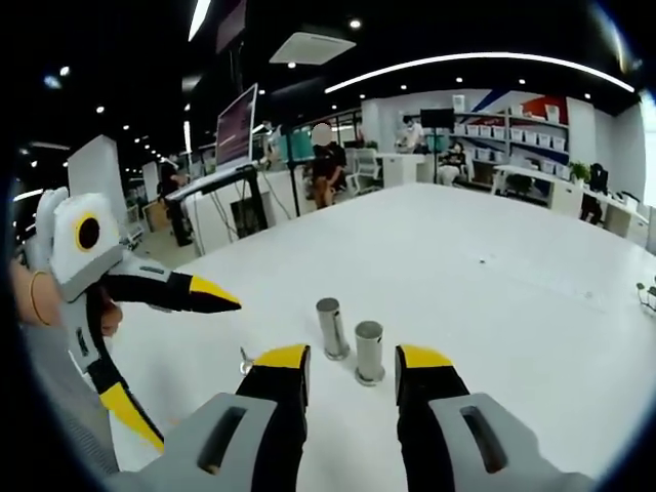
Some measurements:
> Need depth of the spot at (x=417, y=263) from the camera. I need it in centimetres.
Roughly 33.3 centimetres.
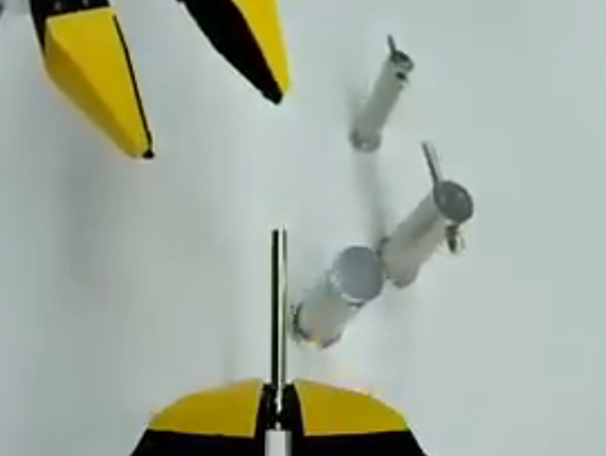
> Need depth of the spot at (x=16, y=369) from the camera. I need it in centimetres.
Roughly 17.2 centimetres.
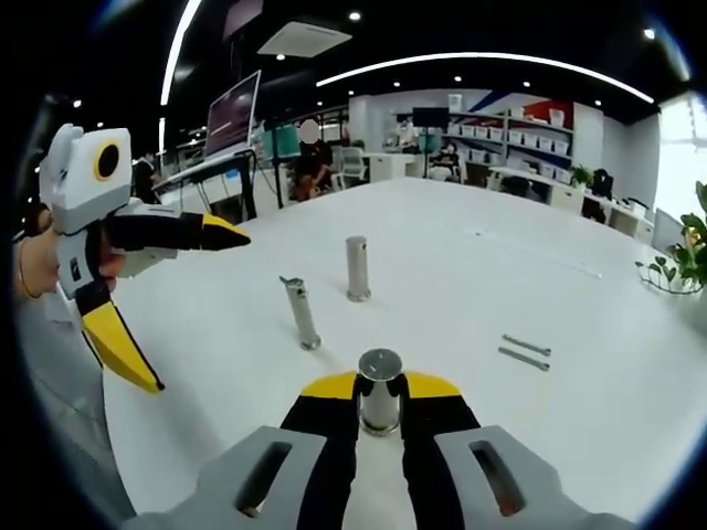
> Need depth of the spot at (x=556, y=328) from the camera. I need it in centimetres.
Roughly 18.2 centimetres.
